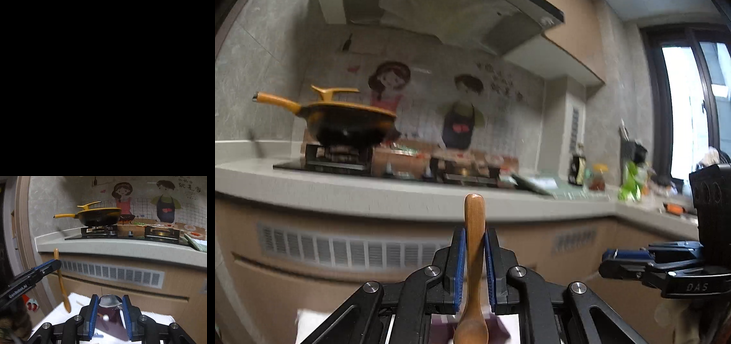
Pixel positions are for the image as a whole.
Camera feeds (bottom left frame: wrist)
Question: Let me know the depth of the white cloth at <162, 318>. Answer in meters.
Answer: 0.386

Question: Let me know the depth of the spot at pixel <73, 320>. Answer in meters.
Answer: 0.068

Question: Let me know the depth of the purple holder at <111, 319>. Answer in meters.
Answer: 0.343

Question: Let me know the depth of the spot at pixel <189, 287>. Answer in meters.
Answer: 0.324

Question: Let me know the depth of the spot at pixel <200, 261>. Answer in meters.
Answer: 0.260

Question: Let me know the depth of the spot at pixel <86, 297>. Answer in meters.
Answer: 0.597

